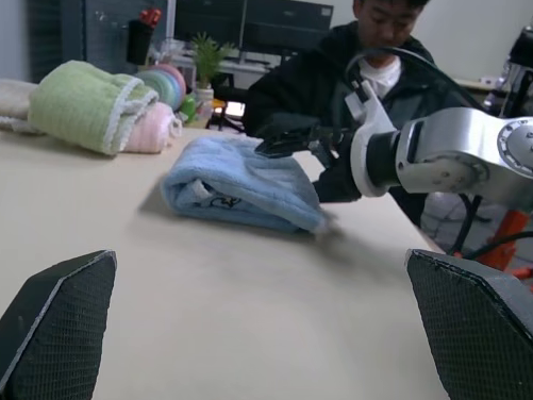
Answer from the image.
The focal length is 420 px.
Would the centre of the photo get closer to the cloth at (160, 125) if the cloth at (160, 125) were nudged slightly leftward?
Answer:
no
Rotate the picture 90 degrees clockwise: which edge, bottom or top, is the cloth at (160, 125) now closer to?
Answer:
top
